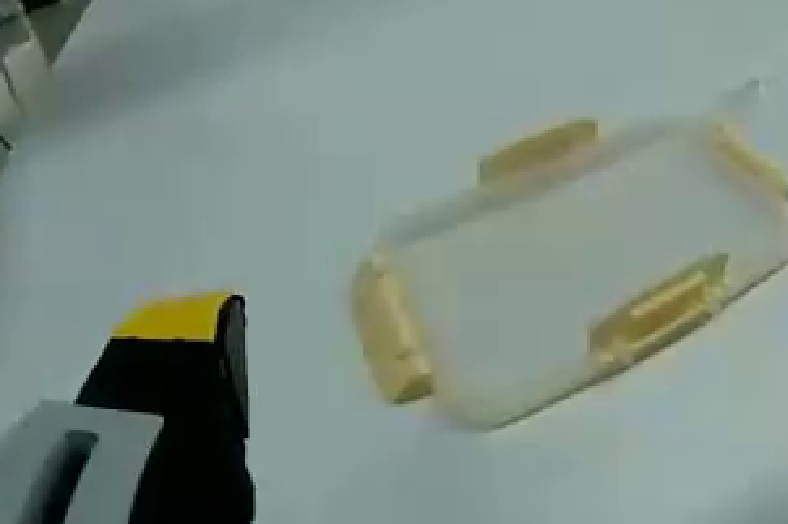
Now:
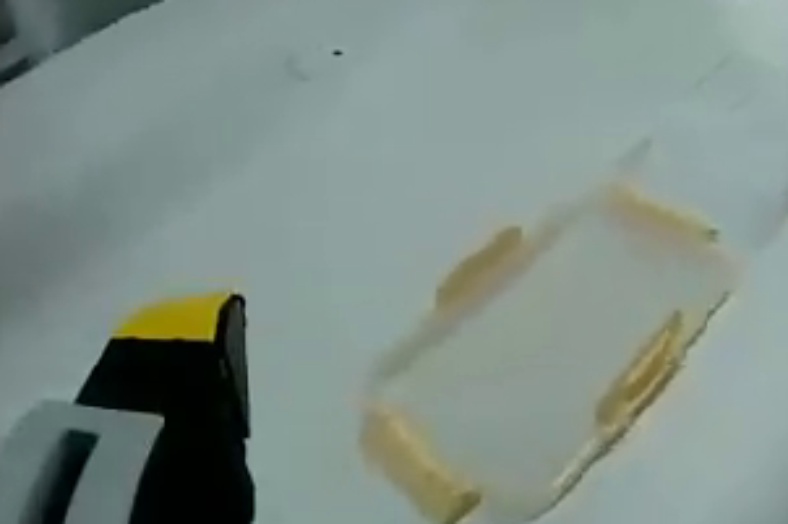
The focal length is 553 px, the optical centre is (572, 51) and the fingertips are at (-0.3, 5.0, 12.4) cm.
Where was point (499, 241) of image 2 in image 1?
[565, 130]
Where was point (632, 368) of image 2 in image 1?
[643, 300]
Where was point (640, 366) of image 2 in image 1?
[654, 300]
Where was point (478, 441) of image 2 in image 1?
[465, 329]
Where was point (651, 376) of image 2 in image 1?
[669, 316]
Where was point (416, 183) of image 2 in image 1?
[510, 69]
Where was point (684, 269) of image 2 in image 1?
[753, 219]
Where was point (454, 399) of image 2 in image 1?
[460, 280]
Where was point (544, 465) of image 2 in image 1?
[516, 375]
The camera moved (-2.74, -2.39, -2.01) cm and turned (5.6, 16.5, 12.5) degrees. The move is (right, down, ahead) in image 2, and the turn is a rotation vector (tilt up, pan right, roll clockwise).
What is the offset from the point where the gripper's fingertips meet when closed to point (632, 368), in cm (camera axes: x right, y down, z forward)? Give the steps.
In image 1: (643, 300)
Lens distortion: noticeable, but triangulation still works here
Without the rotation = (643, 300) rotated by (-5.6, -16.5, -12.5) degrees = (544, 360)
Disparity in x = 544 − 632 = -88 px
Pixels from centre = 544 − 572 = -28 px
Depth = (focal length × move right − pixels from centre × move ahead) / disparity = (553 × (-2.74) − (-28) × (-2.01)) / (-88) = (-1515.22 − 56.28) / (-88) = -1571.5 / (-88) = 17.9 cm
Right of the camera ≈ 2.2 cm
Down from the camera ≈ 11.7 cm
From the fingertips = (right, down, depth) − fingertips = (2.2, 11.7, 17.9) − (-0.3, 5.0, 12.4) = (2.5, 6.7, 5.5) cm
If I closed now, would that point be between the fingertips? no
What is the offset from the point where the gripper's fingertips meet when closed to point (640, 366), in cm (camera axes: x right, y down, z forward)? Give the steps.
In image 1: (654, 300)
Lens distortion: noticeable, but triangulation still works here
Without the rotation = (654, 300) rotated by (-5.6, -16.5, -12.5) degrees = (555, 356)
Disparity in x = 555 − 640 = -85 px
Pixels from centre = 555 − 572 = -17 px
Depth = (focal length × move right − pixels from centre × move ahead) / disparity = (553 × (-2.74) − (-17) × (-2.01)) / (-85) = (-1515.22 − 34.17) / (-85) = -1549.39 / (-85) = 18.2 cm
Right of the camera ≈ 2.5 cm
Down from the camera ≈ 11.8 cm
From the fingertips = (right, down, depth) − fingertips = (2.5, 11.8, 18.2) − (-0.3, 5.0, 12.4) = (2.8, 6.8, 5.8) cm
If I closed now, would that point be between the fingertips? no
